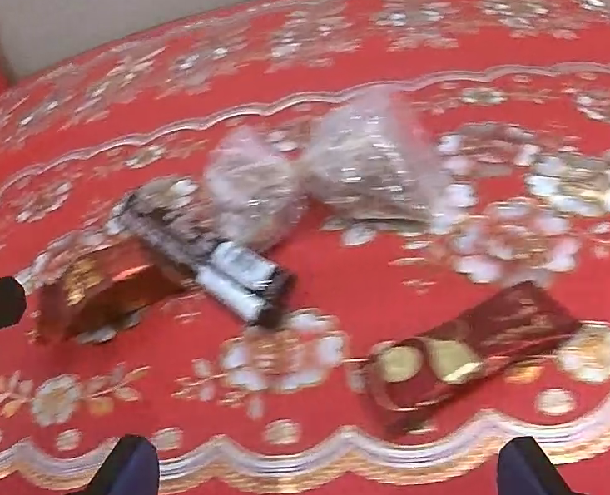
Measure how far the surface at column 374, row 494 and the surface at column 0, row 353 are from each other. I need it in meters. I get 0.217 m.
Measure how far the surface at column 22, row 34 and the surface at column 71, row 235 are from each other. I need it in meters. I get 0.529 m.
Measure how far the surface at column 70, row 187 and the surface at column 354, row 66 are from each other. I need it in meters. I get 0.235 m.
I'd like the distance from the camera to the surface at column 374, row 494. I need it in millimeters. Maybe 155 mm.
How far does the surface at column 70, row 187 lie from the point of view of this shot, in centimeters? 35.7 cm from the camera.
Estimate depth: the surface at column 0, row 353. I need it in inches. Depth: 9.7 in.
